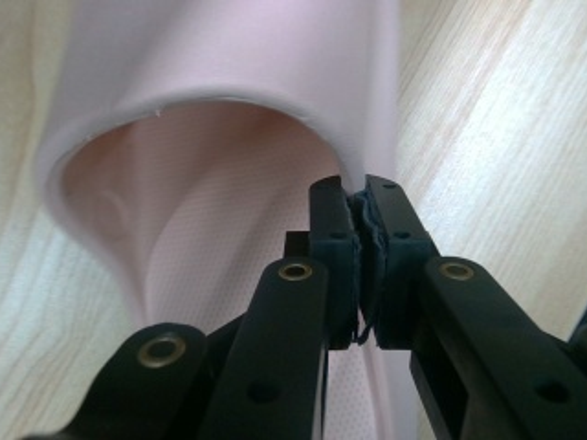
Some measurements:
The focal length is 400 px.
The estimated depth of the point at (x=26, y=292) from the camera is 7 in.
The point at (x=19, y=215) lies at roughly 7 in from the camera.
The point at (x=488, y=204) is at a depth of 6 in.
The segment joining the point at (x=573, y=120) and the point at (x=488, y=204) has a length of 2 in.
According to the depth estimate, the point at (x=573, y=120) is 6 in from the camera.
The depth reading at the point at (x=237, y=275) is 6 in.
